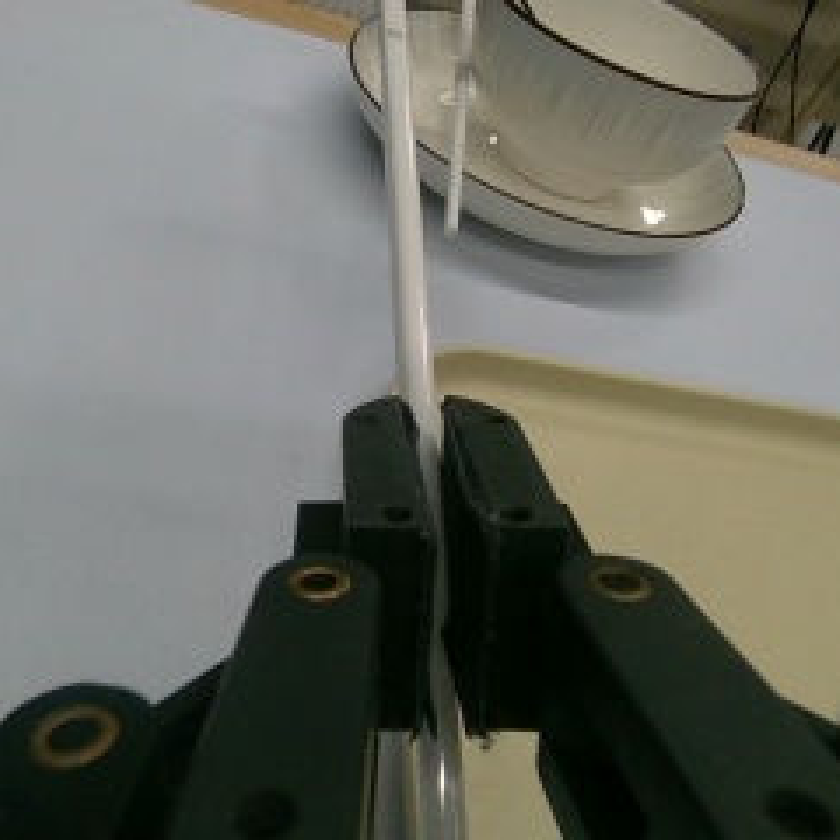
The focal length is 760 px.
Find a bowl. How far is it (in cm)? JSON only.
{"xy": [617, 89], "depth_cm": 26.3}
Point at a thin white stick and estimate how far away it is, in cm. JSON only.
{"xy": [456, 190], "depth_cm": 26.0}
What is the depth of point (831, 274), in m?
0.366
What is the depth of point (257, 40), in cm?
36.8
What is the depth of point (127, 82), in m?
0.310
